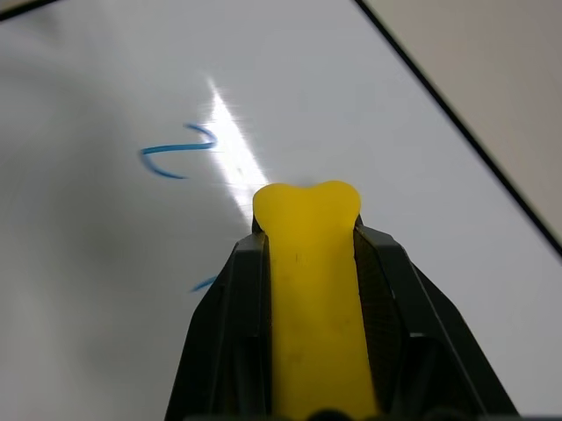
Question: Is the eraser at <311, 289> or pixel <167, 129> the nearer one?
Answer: the eraser at <311, 289>

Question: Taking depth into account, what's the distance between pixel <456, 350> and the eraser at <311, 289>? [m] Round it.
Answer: approximately 0.04 m

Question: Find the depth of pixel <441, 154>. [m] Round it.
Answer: approximately 0.14 m

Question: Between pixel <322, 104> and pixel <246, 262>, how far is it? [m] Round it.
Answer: approximately 0.09 m

